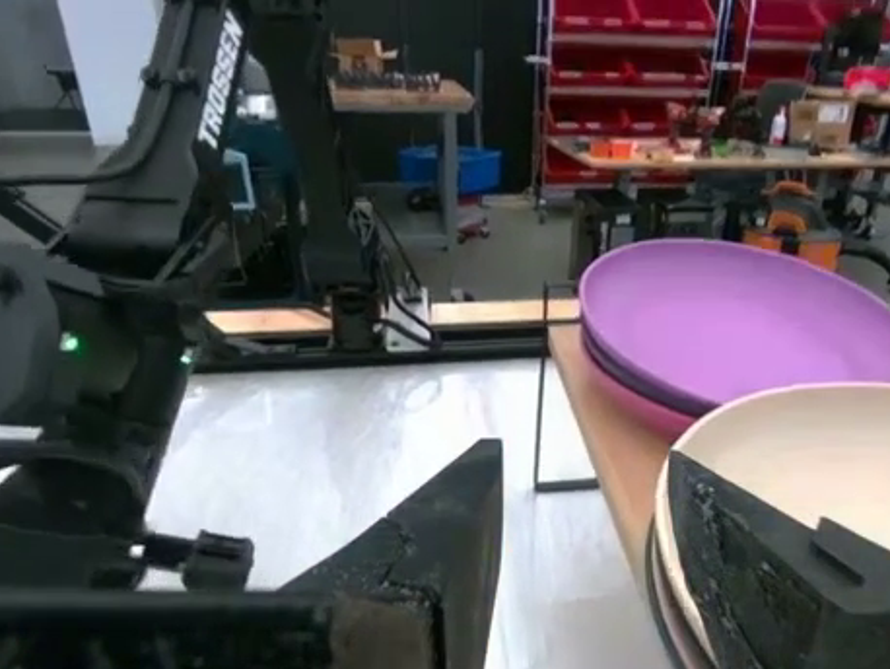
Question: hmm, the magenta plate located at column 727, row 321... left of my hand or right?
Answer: With the gripper as reference, the magenta plate located at column 727, row 321 sits to the right.

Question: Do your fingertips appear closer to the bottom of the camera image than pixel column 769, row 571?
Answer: No.

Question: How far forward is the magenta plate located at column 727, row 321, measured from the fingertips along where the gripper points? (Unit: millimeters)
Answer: In the pointing direction, the distance still to close between the jaws and the magenta plate located at column 727, row 321 is 285 mm.

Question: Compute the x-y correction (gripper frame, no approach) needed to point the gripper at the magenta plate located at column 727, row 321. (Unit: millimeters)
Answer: The alignment correction needed for the magenta plate located at column 727, row 321 in the gripper frame is 124 mm to the right and 66 mm down.

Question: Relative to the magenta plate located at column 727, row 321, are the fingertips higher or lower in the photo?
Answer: The fingertips are lower in the photo.

